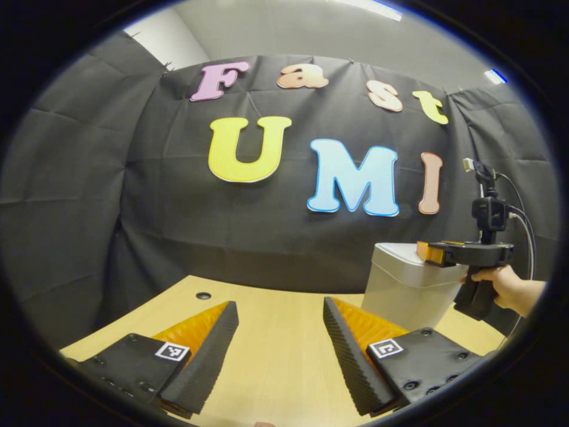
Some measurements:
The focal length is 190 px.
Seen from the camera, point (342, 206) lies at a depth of 67 cm.
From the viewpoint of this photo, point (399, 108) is 67 cm away.
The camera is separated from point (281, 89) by 70 cm.
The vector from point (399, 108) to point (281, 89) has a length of 58 cm.
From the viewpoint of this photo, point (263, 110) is 71 cm away.
